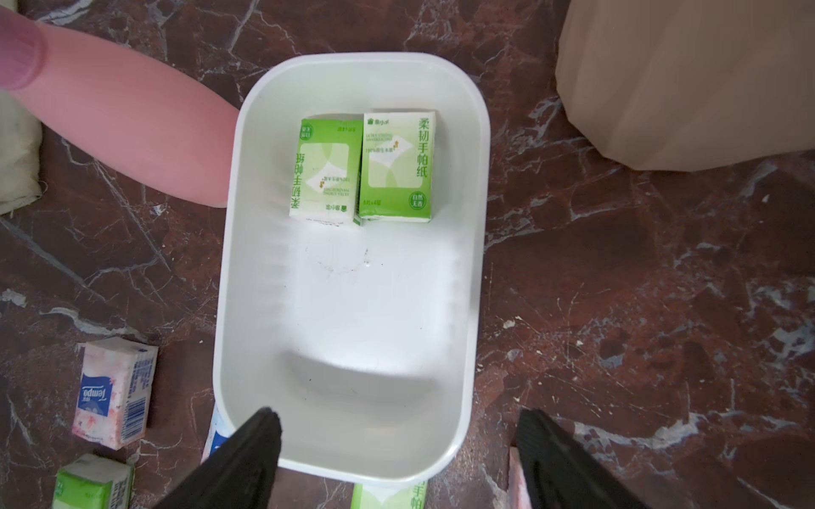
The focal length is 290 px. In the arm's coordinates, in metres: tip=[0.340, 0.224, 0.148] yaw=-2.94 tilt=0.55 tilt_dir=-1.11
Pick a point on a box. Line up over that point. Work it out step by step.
Box: pixel (397, 144)
Going straight down, the gripper lands at: (426, 335)
Gap right in the image ~ -0.018 m
Gap up in the image ~ 0.133 m
Image right, in the arm's axes = (cos(yaw), sin(yaw)) = (cos(-2.94), sin(-2.94)) = (-0.980, -0.200)
Image up, in the arm's axes = (-sin(yaw), cos(yaw)) = (0.200, -0.980)
Move = gap right * image right + gap up * image up = -0.018 * (-0.980, -0.200) + 0.133 * (0.200, -0.980) = (0.044, -0.127) m
Target = tip + move = (0.340, 0.224) + (0.044, -0.127) = (0.384, 0.097) m
Distance to move = sqrt(0.044**2 + (-0.127)**2) = 0.134 m
Lined up before moving (within 0.02 m)? 0.134 >= 0.02, so no
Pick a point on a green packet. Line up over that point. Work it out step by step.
Green packet: pixel (94, 483)
Going straight down, the gripper lands at: (426, 335)
Gap right in the image ~ -0.278 m
Gap up in the image ~ -0.120 m
Image right, in the arm's axes = (cos(yaw), sin(yaw)) = (cos(-2.94), sin(-2.94)) = (-0.980, -0.200)
Image up, in the arm's axes = (-sin(yaw), cos(yaw)) = (0.200, -0.980)
Move = gap right * image right + gap up * image up = -0.278 * (-0.980, -0.200) + (-0.120) * (0.200, -0.980) = (0.248, 0.173) m
Target = tip + move = (0.340, 0.224) + (0.248, 0.173) = (0.588, 0.397) m
Distance to move = sqrt(0.248**2 + 0.173**2) = 0.302 m
Lined up before moving (within 0.02 m)? 0.302 >= 0.02, so no
